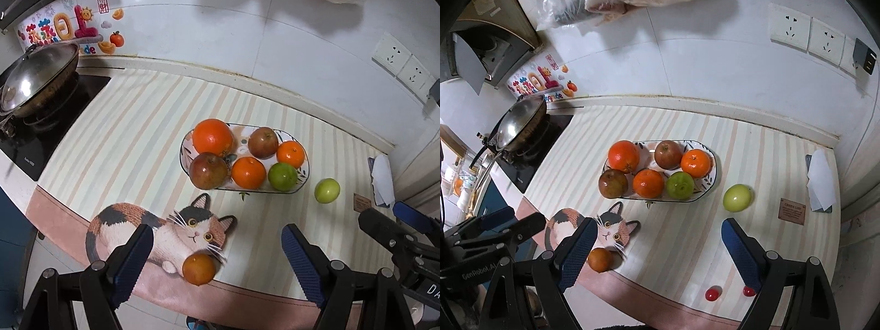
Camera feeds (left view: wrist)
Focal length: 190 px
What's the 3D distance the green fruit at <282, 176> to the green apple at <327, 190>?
A string stretched from the green fruit at <282, 176> to the green apple at <327, 190> would measure 11.4 cm.
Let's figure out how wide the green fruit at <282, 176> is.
The estimated width of the green fruit at <282, 176> is 6.0 cm.
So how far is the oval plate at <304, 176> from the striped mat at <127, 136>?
From the oval plate at <304, 176> to the striped mat at <127, 136> it is 40.9 cm.
